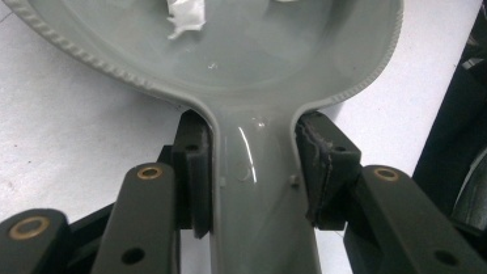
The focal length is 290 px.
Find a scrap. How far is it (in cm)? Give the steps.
Position in the image: (185, 16)
Endpoints: (166, 19), (204, 19)
Size in pixels = 204 - 166 = 38 px
Actual size ≈ 1.7 cm
Depth = focal length × actual size / size in pixels = 290 × 1.7 / 38 = 13.0 cm
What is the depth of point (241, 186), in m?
0.090
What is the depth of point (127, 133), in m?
0.117
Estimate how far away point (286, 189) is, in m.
0.091
